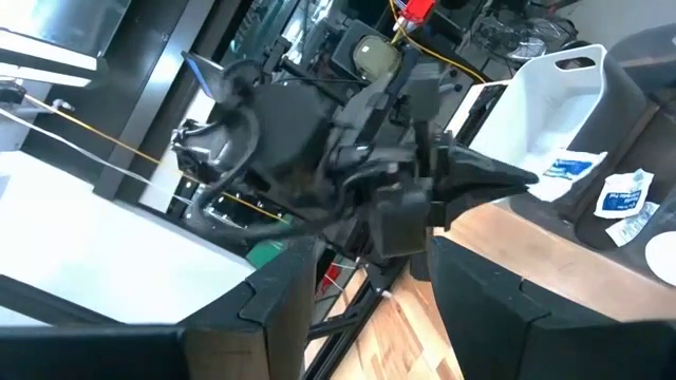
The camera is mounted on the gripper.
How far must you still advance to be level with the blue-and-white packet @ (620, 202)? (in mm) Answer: 202 millimeters
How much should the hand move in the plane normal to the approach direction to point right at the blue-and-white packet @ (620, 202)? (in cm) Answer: right by 25 centimeters, down by 7 centimeters
